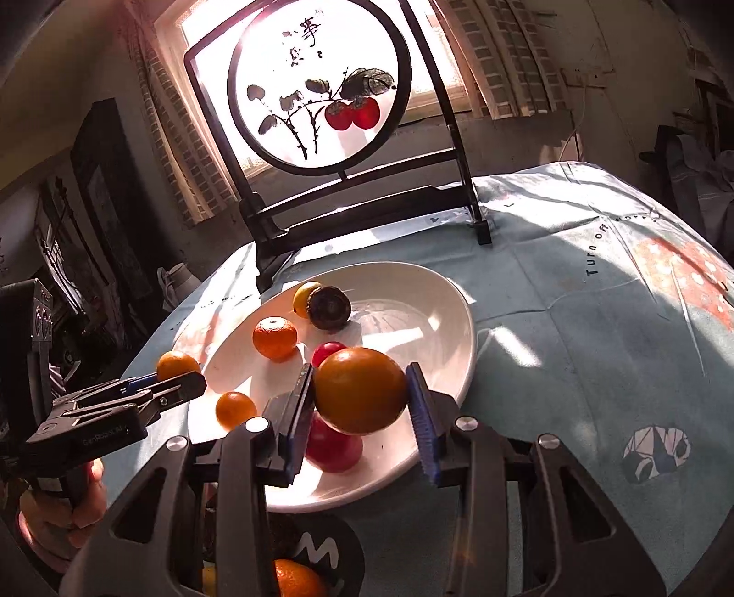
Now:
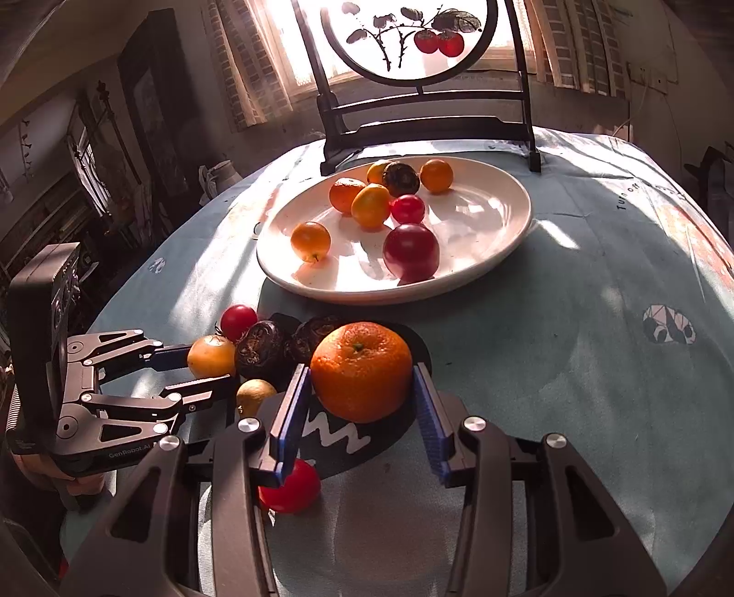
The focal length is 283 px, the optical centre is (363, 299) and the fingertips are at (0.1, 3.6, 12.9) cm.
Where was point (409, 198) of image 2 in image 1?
[329, 347]
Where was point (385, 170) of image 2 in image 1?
[308, 300]
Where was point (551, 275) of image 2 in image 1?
[508, 418]
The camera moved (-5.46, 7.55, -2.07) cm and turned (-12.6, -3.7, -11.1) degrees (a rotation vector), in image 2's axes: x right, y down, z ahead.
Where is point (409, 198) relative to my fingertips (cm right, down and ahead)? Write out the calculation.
In image 1: (329, 347)
Lens distortion: too large to triangulate
Depth by eye: about 23.9 cm
Right of the camera: about 4.1 cm
Down from the camera: about -9.0 cm
Offset = (right, down, depth) - fingertips = (4.1, -9.0, 23.9) - (0.1, 3.6, 12.9) = (4.0, -12.6, 11.0) cm
Between the fingers? no
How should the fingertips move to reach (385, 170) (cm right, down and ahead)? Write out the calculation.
In image 1: (308, 300)
Lens distortion: too large to triangulate
Depth by eye: about 28.6 cm
Right of the camera: about 2.4 cm
Down from the camera: about -14.1 cm
Offset = (right, down, depth) - fingertips = (2.4, -14.1, 28.6) - (0.1, 3.6, 12.9) = (2.3, -17.7, 15.7) cm
Between the fingers? no
